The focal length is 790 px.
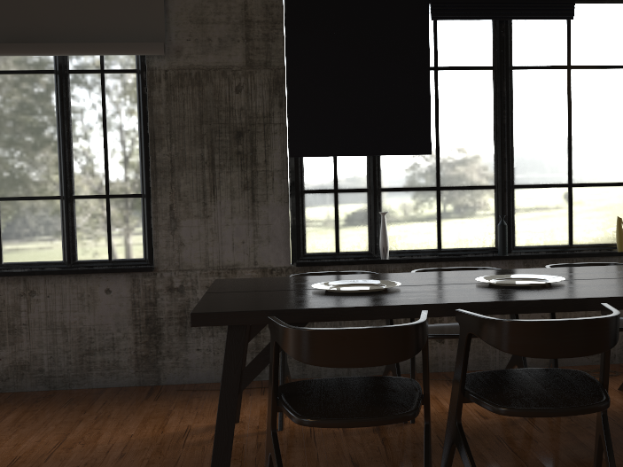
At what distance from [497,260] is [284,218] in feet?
6.14

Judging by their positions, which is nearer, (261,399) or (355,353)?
(355,353)

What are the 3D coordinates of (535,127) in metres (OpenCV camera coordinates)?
(1.97, -0.94, 6.82)

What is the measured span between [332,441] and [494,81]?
11.6ft

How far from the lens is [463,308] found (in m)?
3.89

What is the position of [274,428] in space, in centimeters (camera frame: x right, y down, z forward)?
(-18, 93, 376)

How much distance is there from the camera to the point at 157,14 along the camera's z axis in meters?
6.50

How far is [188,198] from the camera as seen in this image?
661 cm

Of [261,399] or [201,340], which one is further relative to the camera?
[201,340]

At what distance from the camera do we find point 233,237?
664 centimetres

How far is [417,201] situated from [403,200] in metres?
0.13

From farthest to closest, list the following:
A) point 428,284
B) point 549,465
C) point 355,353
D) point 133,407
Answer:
point 133,407, point 428,284, point 549,465, point 355,353

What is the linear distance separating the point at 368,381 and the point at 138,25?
389 centimetres

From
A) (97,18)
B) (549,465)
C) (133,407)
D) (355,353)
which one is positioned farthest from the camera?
(97,18)

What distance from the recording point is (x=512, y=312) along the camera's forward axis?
12.8ft

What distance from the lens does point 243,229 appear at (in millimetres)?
6647

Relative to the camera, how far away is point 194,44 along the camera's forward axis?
6.56 metres

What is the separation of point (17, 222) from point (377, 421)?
4335 mm

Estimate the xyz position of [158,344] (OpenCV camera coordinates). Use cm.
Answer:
(-128, 93, 665)

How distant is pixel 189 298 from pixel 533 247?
9.94ft

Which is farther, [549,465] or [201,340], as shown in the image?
[201,340]

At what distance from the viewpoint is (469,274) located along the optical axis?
526cm

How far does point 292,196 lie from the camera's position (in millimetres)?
6741
